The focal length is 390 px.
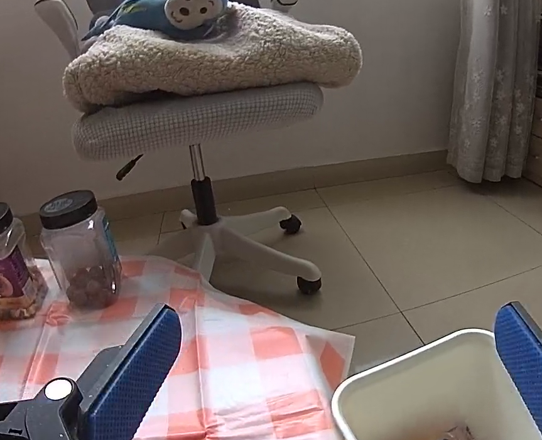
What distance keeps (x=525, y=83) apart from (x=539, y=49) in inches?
9.17

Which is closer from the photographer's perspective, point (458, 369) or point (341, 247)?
point (458, 369)

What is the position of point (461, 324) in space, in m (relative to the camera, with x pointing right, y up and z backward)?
(0.420, -0.242, -0.773)

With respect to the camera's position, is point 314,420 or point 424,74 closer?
point 314,420

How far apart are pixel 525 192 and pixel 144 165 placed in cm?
148.2

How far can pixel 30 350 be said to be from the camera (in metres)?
0.466

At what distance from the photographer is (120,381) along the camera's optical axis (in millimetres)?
84

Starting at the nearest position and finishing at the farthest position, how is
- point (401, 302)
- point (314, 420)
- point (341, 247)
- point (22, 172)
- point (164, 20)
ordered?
point (314, 420), point (164, 20), point (401, 302), point (341, 247), point (22, 172)

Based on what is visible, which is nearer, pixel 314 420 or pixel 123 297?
pixel 314 420

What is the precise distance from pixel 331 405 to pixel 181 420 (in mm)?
160

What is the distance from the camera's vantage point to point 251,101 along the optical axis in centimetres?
63.1

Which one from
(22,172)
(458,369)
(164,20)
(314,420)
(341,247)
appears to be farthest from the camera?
(22,172)

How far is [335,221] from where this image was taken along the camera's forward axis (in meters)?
1.261

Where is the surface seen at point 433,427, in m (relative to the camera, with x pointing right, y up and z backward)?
(0.215, -0.297, -0.454)

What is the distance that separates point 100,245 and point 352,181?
1.162m

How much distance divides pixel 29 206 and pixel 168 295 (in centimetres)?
115.7

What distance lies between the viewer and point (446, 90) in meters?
1.425

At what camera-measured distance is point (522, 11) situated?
1022 millimetres

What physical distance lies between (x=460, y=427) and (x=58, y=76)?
149.6 cm

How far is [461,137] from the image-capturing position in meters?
1.299

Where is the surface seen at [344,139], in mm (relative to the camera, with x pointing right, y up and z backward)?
(281, 315, -1463)

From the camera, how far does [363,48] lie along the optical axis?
4.319 feet

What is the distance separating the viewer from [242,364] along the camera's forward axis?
0.433 metres
